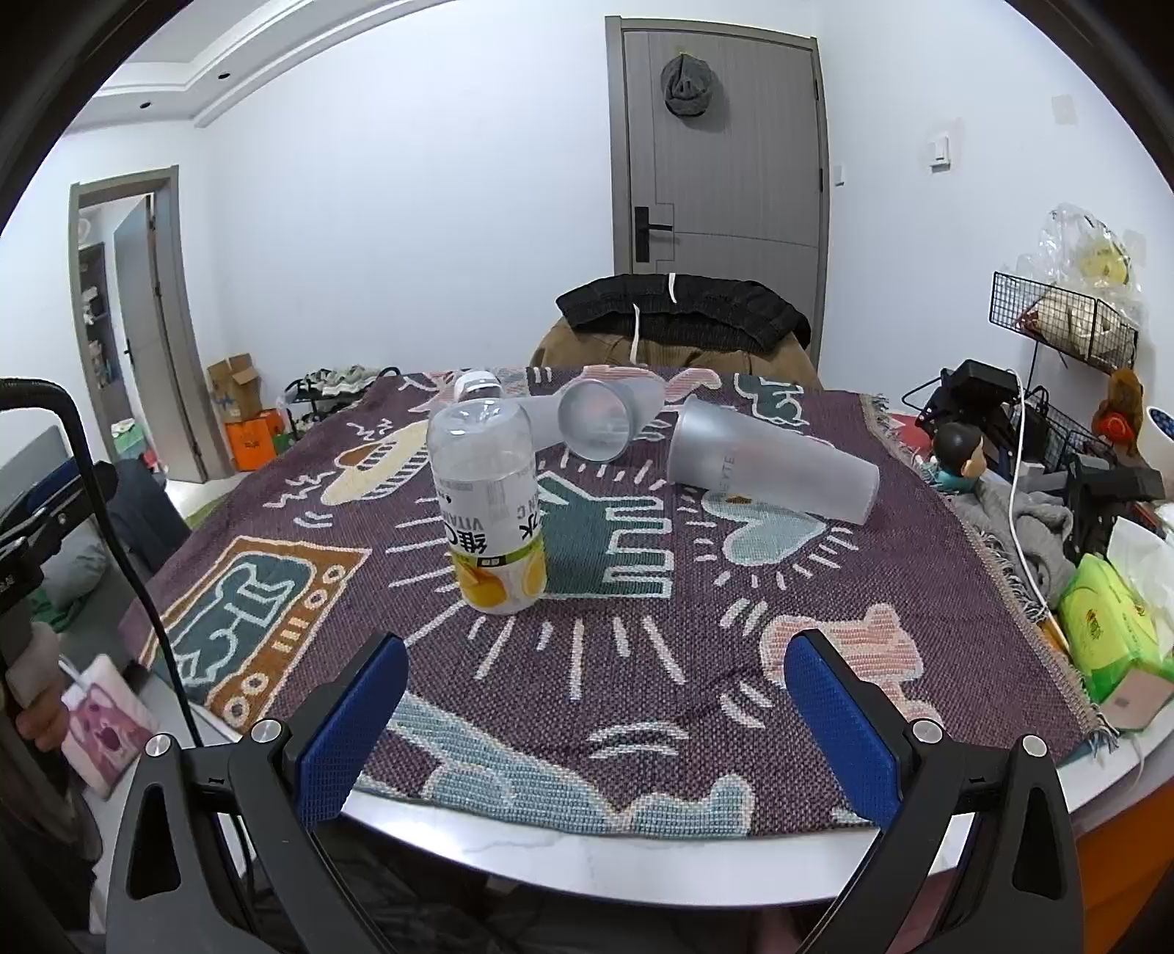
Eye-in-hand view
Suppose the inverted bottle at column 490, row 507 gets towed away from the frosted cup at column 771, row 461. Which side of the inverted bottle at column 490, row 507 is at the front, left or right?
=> left
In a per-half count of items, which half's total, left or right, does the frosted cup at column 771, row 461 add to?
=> right
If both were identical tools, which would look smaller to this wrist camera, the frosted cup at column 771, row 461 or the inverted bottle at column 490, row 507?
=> the frosted cup
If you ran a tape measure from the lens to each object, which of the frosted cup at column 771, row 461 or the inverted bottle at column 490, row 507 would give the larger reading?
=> the frosted cup
